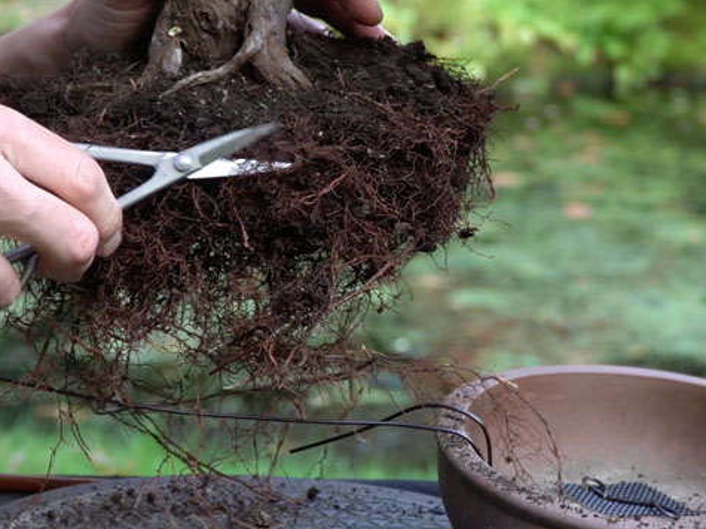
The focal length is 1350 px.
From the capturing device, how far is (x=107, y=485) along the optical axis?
1.74 meters

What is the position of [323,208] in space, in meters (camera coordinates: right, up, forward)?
(-0.03, 0.06, 1.36)

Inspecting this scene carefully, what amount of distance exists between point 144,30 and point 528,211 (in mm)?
5380

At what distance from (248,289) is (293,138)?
0.17 meters

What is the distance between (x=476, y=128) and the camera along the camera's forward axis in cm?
149

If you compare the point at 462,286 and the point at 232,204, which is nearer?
the point at 232,204

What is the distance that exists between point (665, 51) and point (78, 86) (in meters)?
9.45

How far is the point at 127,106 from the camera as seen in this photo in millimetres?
1414

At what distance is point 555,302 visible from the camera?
577 centimetres

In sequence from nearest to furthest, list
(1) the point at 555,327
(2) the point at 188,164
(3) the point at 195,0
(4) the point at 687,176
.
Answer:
(2) the point at 188,164, (3) the point at 195,0, (1) the point at 555,327, (4) the point at 687,176

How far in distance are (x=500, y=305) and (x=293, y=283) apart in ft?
14.5

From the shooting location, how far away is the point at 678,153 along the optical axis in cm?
830

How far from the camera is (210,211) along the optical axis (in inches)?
53.5

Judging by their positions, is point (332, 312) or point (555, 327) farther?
point (555, 327)

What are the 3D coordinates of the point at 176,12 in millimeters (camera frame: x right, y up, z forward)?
(-206, 294, 1564)

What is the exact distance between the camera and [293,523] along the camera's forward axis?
1.66 meters

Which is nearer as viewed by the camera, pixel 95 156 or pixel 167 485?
pixel 95 156

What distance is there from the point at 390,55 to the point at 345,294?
1.12 feet

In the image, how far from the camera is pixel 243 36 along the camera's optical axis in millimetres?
1549

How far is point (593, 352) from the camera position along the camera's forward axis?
5.18m

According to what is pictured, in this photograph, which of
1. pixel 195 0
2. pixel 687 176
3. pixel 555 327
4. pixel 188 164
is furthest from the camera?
pixel 687 176

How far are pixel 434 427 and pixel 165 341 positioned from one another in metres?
0.33

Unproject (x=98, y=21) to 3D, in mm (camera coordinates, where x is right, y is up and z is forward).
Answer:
(-317, 303, 1665)
